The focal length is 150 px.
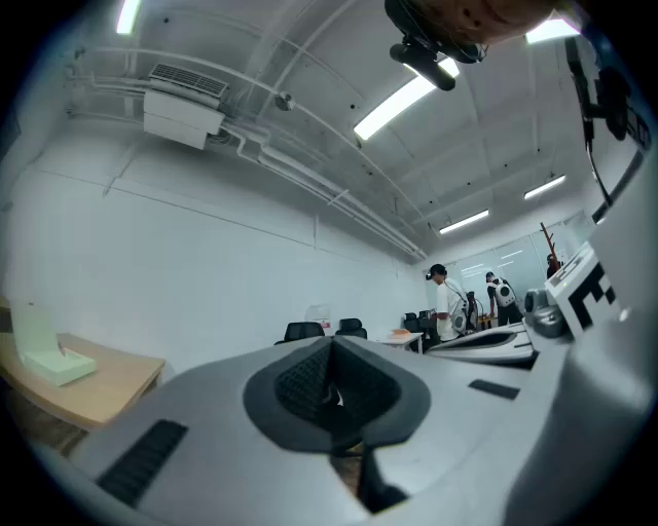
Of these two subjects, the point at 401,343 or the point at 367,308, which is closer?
the point at 401,343

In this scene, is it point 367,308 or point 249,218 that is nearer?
point 249,218

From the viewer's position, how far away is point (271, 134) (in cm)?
138.7

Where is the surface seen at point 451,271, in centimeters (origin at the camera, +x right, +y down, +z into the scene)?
(316.6, 26.2, 341.8)

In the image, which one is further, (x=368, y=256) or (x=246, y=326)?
(x=368, y=256)

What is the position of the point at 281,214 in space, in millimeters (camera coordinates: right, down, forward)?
(-608, -597, 1853)

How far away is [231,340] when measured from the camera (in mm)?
1109

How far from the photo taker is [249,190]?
1649mm

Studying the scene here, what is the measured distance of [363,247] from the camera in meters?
2.800

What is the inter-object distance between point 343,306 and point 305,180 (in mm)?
1693

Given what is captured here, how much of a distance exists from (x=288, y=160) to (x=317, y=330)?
167.8 centimetres

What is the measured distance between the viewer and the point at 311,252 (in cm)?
198.1

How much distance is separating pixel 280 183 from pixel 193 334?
202.6 centimetres

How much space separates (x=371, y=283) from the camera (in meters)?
2.628

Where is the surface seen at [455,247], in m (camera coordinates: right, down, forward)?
(3.299, -0.383, 3.398)

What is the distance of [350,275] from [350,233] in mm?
787

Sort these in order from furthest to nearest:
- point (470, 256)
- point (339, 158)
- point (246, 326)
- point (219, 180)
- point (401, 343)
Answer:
1. point (470, 256)
2. point (339, 158)
3. point (401, 343)
4. point (219, 180)
5. point (246, 326)

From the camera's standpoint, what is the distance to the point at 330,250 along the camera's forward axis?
7.299 feet

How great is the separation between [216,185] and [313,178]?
1131mm

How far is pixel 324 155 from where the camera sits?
1.795 meters

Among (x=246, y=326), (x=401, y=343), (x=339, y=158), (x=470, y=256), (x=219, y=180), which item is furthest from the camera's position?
(x=470, y=256)

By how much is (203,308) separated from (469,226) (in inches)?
208.47

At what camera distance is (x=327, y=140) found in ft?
6.350
